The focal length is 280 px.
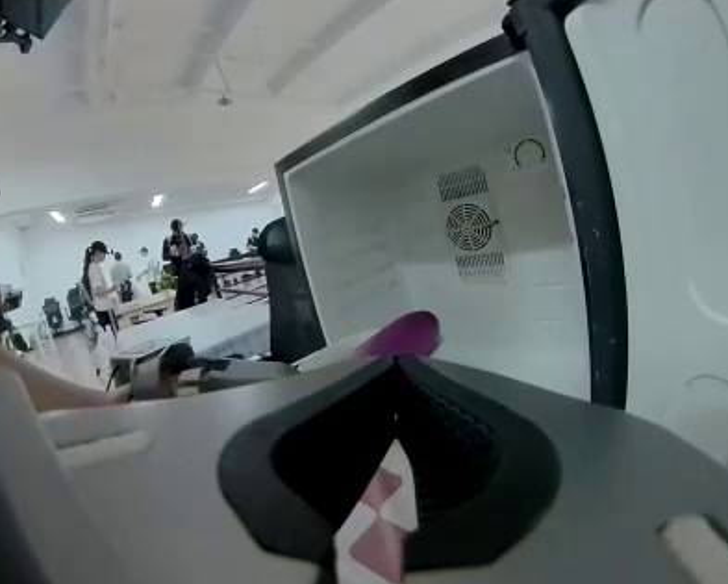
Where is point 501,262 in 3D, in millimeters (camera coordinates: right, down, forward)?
(223, -42, 423)

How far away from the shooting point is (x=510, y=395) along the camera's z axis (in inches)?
2.99

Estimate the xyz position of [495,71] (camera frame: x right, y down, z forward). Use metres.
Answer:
(0.107, -0.179, 0.168)

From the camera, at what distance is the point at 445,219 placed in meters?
0.46

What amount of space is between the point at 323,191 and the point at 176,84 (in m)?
4.50

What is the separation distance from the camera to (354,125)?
0.28 meters

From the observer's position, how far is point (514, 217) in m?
0.38

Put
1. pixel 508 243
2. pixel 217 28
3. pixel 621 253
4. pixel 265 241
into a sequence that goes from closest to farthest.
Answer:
1. pixel 621 253
2. pixel 508 243
3. pixel 265 241
4. pixel 217 28

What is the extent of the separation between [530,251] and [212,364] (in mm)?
430

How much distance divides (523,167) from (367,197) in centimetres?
28.7

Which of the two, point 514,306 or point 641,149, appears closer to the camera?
point 641,149

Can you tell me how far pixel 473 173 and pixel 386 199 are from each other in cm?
19.1

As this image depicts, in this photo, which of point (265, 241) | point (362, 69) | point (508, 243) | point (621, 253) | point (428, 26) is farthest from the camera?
point (362, 69)

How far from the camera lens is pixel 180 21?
189.4 centimetres

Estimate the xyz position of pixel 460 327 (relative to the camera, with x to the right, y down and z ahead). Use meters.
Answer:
(0.183, 0.073, 0.530)

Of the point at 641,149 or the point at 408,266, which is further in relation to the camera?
the point at 408,266

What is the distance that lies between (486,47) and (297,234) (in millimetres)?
364

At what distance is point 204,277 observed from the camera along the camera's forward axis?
246.6 cm

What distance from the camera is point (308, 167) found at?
378mm

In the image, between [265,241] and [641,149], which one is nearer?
[641,149]

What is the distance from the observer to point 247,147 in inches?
168.36

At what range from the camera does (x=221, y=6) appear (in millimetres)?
1867

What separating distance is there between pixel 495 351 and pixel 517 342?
0.05 m
